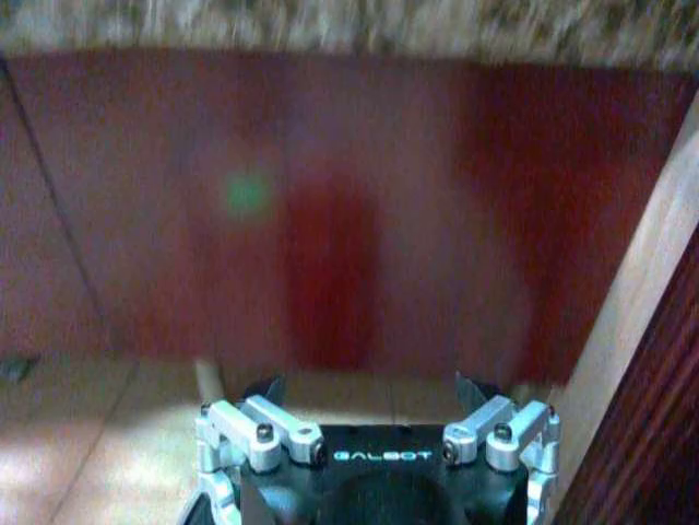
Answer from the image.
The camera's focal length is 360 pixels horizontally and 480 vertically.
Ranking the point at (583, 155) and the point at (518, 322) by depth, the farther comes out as the point at (518, 322).
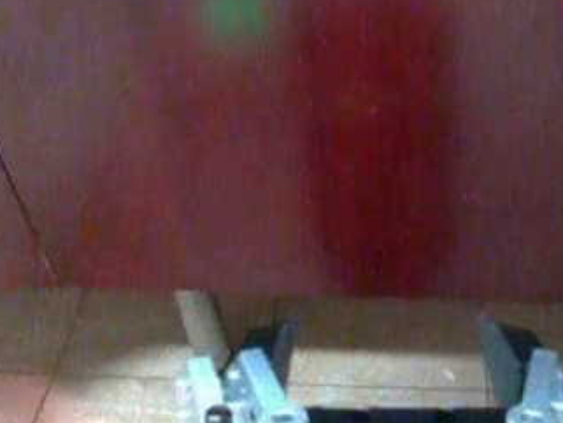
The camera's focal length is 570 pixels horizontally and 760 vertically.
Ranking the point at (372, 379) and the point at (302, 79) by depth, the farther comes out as the point at (372, 379).
